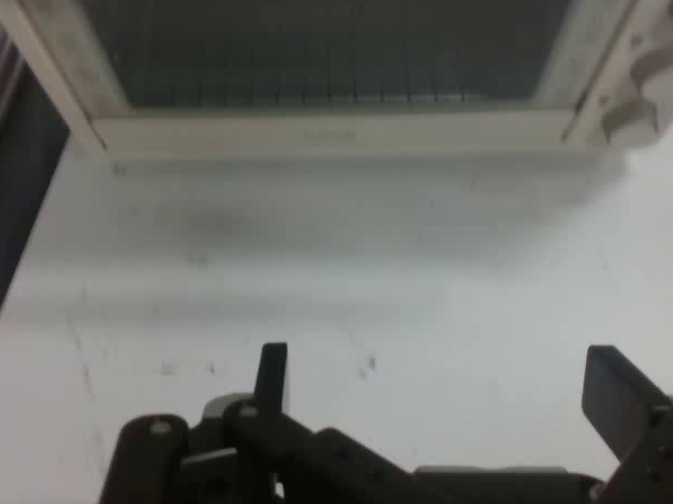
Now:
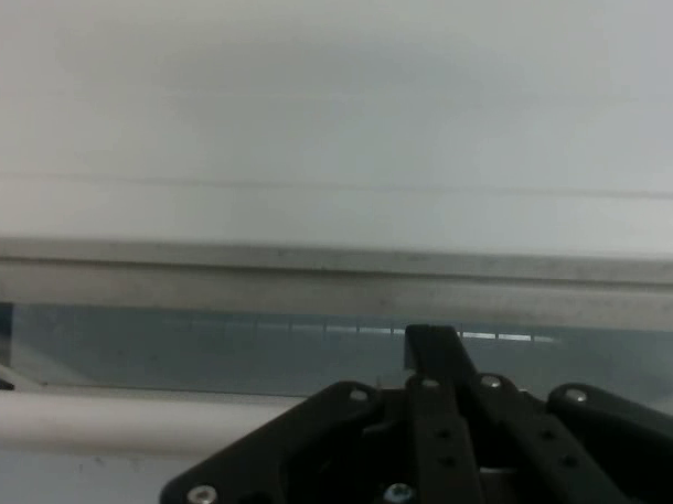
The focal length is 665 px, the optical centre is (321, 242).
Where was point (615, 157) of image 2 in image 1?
out of view
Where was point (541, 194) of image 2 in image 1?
out of view
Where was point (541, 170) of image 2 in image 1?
out of view
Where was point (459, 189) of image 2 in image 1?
out of view
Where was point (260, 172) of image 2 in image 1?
out of view
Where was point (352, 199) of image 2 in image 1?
out of view
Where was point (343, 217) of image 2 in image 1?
out of view
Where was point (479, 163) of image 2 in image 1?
out of view
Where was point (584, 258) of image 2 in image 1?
out of view
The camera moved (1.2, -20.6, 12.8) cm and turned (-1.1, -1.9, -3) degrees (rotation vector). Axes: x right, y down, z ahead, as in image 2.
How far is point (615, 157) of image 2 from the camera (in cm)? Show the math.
Same point in image 1: out of view, so can't triangulate
Estimated depth ≈ 21.4 cm
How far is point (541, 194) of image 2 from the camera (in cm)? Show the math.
Same point in image 1: out of view, so can't triangulate
Estimated depth ≈ 21.0 cm
